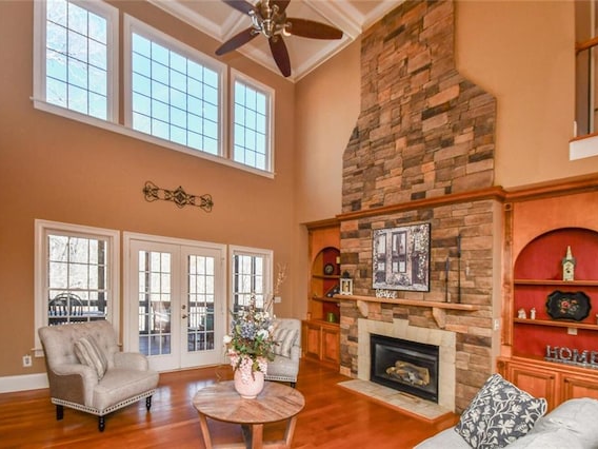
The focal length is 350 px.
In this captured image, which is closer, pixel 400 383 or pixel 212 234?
pixel 400 383

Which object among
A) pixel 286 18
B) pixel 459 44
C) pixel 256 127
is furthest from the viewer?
pixel 256 127

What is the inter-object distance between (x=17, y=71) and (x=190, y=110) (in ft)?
7.77

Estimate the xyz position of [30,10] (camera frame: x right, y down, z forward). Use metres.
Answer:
(-3.49, -2.78, 4.54)

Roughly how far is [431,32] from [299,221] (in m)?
3.97

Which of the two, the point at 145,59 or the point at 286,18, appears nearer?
the point at 286,18

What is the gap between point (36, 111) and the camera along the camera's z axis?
4527 mm

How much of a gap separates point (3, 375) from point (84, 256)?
1.64 metres

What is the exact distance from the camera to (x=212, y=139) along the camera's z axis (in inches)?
250

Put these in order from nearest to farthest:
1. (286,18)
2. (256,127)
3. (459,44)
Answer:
1. (286,18)
2. (459,44)
3. (256,127)

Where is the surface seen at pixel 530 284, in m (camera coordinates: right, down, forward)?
(2.77, 0.71, 4.20)

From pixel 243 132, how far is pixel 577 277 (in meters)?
5.66

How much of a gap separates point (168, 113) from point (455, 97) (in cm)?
443

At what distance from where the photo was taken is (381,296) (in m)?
5.23

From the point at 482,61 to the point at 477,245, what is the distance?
2.34m

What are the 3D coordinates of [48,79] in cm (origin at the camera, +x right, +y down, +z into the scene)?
(-337, -195, 471)

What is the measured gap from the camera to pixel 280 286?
23.2 ft

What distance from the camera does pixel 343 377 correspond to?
547 cm

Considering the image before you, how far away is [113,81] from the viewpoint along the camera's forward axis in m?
5.21

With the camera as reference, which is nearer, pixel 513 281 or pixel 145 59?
pixel 513 281

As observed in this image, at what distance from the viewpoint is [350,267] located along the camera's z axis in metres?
5.84

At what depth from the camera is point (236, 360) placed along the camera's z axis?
3.11 metres

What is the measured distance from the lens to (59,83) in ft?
15.8
